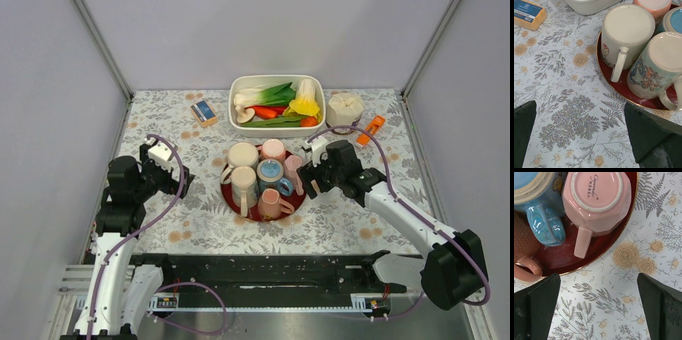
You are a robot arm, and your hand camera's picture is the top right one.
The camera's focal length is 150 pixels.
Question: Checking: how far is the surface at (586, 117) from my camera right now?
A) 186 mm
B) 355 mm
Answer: B

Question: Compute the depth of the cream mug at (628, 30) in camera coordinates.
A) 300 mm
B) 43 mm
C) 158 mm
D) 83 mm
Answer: A

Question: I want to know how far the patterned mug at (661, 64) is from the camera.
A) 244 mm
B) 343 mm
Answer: A

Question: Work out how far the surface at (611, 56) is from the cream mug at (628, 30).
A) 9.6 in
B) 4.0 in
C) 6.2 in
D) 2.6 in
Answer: D

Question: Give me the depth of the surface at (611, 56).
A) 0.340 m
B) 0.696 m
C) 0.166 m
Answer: A

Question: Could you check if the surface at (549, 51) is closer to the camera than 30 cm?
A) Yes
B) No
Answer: B

